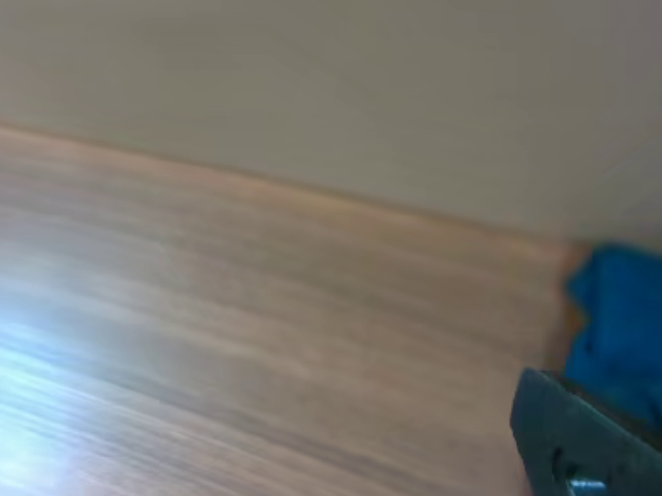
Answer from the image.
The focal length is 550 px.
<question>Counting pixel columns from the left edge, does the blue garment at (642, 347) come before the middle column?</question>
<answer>no</answer>
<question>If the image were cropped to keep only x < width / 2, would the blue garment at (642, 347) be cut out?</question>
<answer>yes</answer>
